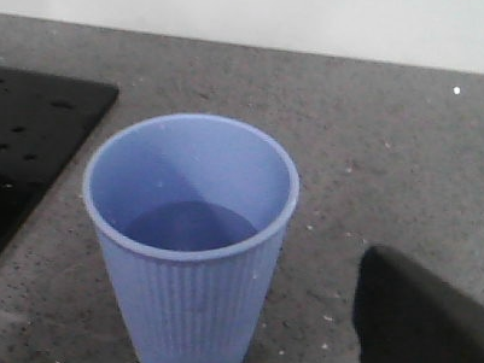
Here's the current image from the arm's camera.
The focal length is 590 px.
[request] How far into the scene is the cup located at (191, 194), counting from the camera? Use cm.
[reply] 27.6 cm.
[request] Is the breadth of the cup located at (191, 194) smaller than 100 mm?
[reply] Yes.
